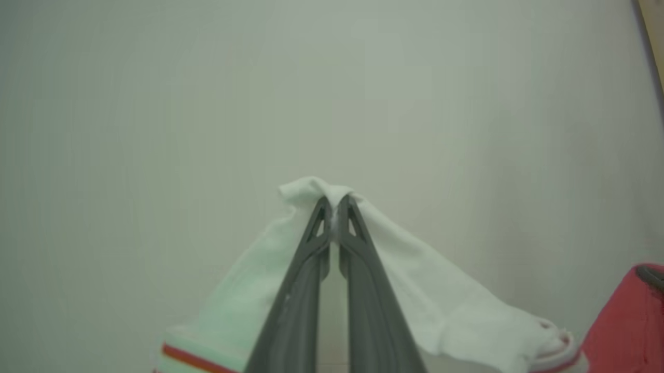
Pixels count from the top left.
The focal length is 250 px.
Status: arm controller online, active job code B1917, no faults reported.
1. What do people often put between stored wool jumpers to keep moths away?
Cedar or lavender
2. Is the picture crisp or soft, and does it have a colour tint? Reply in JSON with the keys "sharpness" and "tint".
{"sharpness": "soft", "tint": "greenish"}
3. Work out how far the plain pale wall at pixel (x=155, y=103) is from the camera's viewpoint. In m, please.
0.334 meters.
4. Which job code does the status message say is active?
B1917
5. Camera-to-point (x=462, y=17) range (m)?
0.473 meters.
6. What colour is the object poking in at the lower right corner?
Red
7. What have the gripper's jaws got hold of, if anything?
A white cloth with coloured edging
